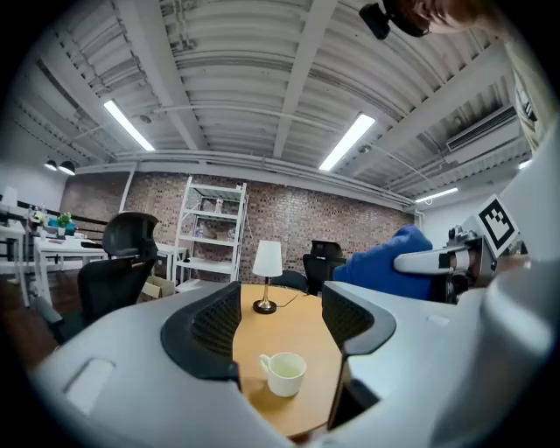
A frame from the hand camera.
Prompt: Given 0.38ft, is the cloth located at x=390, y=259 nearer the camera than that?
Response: No

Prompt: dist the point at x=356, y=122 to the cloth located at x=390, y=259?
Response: 5.2ft

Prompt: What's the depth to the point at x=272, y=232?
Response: 8.9ft

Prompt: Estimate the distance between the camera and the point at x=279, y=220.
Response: 9.1ft

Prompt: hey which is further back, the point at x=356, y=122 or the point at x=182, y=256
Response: The point at x=182, y=256

